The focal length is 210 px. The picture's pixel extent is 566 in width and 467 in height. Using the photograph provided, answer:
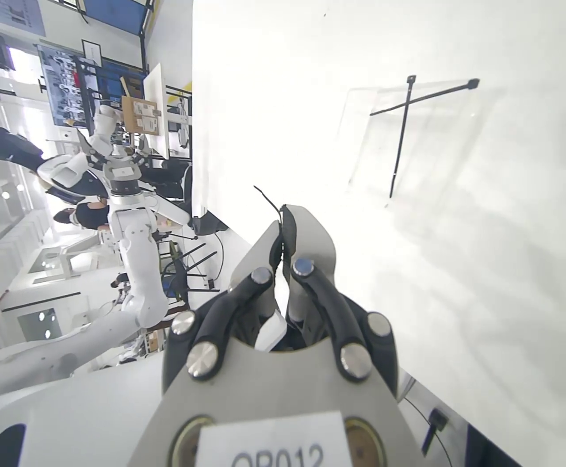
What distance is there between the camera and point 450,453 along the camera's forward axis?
0.770 metres

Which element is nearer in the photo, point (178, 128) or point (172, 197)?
point (172, 197)

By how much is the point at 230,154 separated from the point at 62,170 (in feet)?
4.892

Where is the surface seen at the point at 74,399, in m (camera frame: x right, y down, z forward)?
(-0.347, 0.290, 0.316)

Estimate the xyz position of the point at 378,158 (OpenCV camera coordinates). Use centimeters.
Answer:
(9.7, -6.7, 20.8)

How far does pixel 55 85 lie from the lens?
10.888 ft

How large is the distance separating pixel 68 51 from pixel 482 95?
6133 mm

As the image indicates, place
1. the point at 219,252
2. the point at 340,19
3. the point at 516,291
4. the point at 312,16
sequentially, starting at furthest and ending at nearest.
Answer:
the point at 219,252, the point at 312,16, the point at 340,19, the point at 516,291

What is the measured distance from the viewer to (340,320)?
0.065 m

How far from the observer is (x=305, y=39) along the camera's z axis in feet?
0.870

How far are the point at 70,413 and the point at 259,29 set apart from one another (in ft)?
2.257

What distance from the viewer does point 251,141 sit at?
0.395 metres

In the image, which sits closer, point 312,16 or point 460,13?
point 460,13

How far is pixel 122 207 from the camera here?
1.660 feet

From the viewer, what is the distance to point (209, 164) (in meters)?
0.576

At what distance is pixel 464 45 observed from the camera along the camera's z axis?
0.494 feet

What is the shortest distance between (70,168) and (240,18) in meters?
1.580
